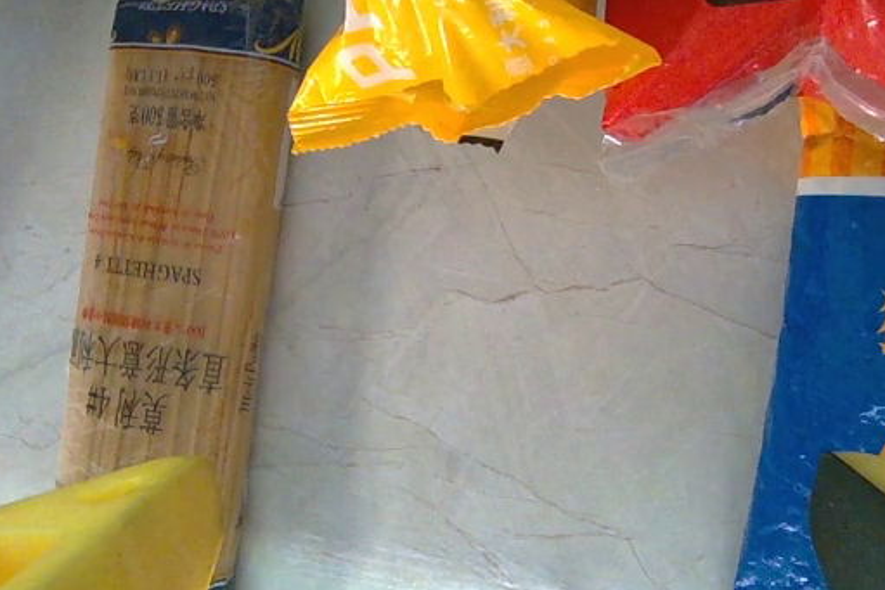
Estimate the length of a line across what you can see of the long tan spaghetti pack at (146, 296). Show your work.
Physical size ~ 7.0 cm
Endpoints: (82, 288), (264, 311)
Apparent size = sqrt((264 - 82)**2 + (311 - 288)**2) = 183 px
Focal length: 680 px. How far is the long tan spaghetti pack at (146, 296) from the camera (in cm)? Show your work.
Distance = focal length * physical size / apparent size = 680 * 7.0 / 183 = 26.0 cm
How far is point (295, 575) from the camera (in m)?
0.256
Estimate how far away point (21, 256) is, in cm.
29.8
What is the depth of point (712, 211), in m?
0.224
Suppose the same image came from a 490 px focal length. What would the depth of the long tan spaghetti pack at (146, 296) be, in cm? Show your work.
Distance = focal length * physical size / apparent size = 490 * 7.0 / 183 = 18.7 cm
